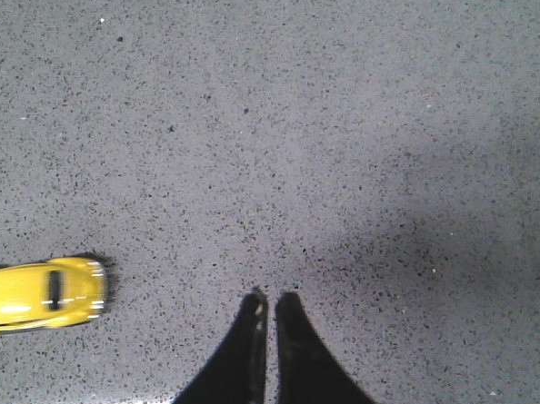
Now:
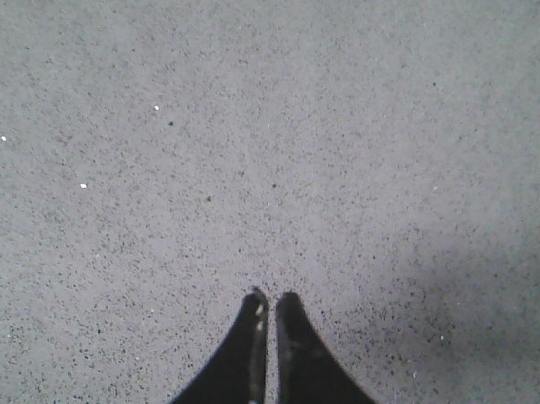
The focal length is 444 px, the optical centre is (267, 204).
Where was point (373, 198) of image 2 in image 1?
[359, 120]
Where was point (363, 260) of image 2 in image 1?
[348, 191]
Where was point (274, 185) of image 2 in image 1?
[245, 110]
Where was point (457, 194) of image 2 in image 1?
[453, 112]
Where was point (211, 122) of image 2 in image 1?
[169, 36]
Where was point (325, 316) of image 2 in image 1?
[307, 254]
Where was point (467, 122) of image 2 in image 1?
[466, 26]
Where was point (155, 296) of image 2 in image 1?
[119, 241]
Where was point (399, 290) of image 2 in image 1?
[388, 222]
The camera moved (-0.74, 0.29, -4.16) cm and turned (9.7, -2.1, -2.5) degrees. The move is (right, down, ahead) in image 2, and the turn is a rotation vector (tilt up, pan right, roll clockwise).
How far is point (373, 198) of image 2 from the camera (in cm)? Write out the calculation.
Match in image 1: (359, 120)
Lens distortion: small
Without the rotation = (359, 120) rotated by (-9.7, 2.1, 2.5) degrees = (376, 200)
Parallax in x = 376 - 373 = 3 px, too small to triangulate
Depth by eye: about 37.8 cm
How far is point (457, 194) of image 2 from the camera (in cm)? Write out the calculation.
Match in image 1: (453, 112)
Lens distortion: small
Without the rotation = (453, 112) rotated by (-9.7, 2.1, 2.5) degrees = (471, 196)
Parallax in x = 471 - 457 = 14 px
Pixels from centre = 471 - 267 = 204 px
Depth = (focal length * move right - pixels from centre * move ahead) / parallax = (444 * (-0.74) - 204 * (-4.16)) / 14 = (-328.56 - (-848.64)) / 14 = 520.08 / 14 = 37.1 cm
